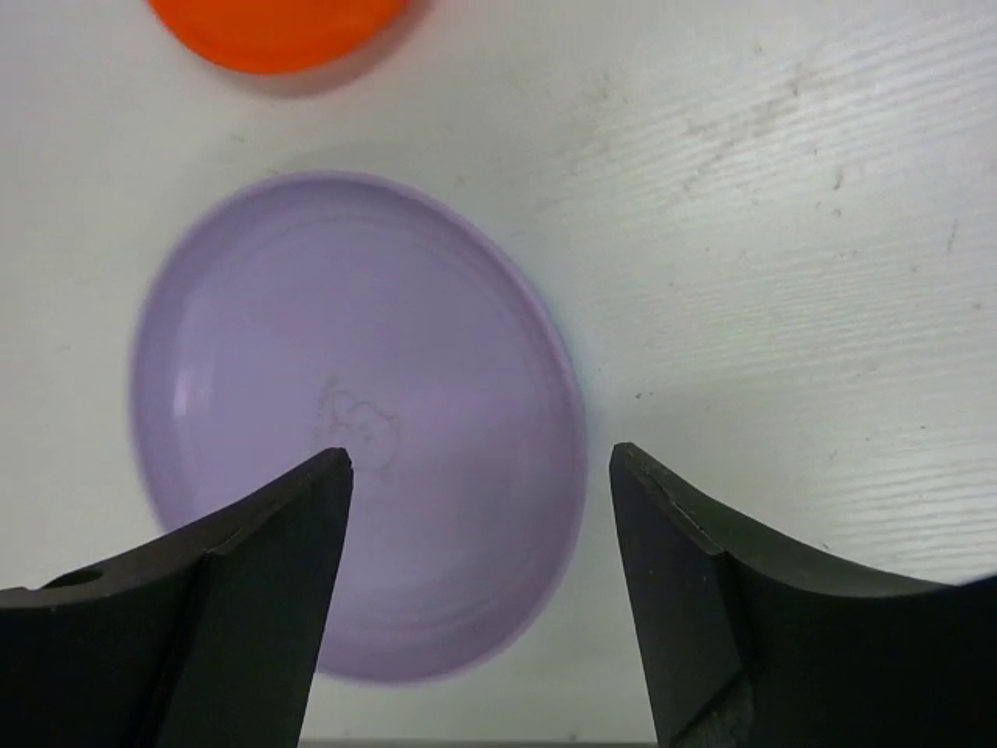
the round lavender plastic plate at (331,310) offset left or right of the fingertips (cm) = 6.6 to the left
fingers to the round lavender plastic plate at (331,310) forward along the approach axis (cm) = 10.8
